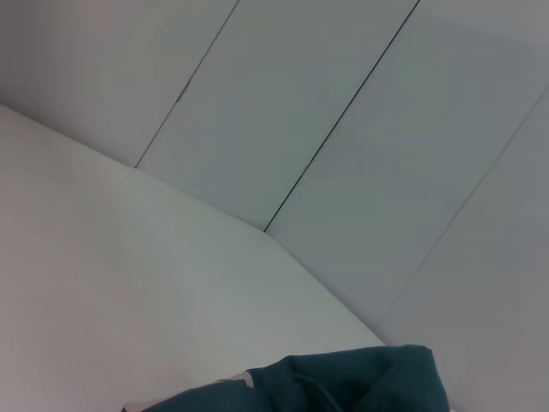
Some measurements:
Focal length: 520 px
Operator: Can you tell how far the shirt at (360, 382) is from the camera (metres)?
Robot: 0.328
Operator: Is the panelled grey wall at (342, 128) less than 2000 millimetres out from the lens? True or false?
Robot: true
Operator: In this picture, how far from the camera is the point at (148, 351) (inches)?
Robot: 16.1
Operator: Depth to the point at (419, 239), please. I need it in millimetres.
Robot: 1005
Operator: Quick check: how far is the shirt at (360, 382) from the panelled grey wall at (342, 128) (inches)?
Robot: 37.6
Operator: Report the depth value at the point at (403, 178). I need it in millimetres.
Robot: 1075
